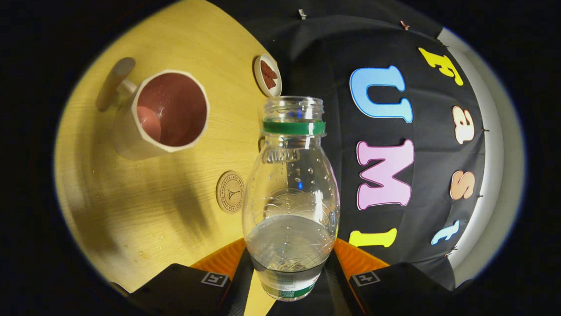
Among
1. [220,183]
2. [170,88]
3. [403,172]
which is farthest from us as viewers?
[403,172]

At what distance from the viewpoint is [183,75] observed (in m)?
0.140

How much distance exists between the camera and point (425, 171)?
0.536 m

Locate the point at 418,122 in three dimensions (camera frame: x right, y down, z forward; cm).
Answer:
(62.9, -20.9, 53.0)

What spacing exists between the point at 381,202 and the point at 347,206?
168 millimetres

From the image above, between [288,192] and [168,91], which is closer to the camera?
[288,192]

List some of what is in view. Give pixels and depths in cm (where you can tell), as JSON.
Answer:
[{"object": "coaster", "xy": [230, 191], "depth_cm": 31.3}, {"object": "bottle", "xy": [290, 193], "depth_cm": 8.1}, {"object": "cup", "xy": [165, 114]}, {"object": "small dish", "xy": [268, 75], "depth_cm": 56.1}]

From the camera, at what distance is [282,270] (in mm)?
82

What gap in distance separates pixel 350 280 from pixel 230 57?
1.752 ft

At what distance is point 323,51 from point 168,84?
803 millimetres

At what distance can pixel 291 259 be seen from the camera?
0.265 feet

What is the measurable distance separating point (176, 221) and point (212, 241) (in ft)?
0.280

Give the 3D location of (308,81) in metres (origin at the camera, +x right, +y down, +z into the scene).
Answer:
(0.123, -0.418, 0.680)

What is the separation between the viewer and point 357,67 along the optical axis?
1.956 ft

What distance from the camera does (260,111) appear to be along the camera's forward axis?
0.523m

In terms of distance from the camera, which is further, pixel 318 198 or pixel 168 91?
pixel 168 91

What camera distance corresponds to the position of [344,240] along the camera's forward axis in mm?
682

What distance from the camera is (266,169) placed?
86 millimetres
